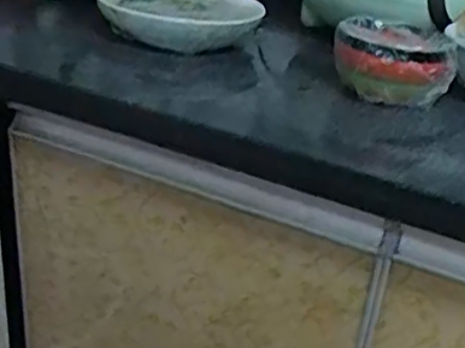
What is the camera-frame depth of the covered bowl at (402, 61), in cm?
67.5
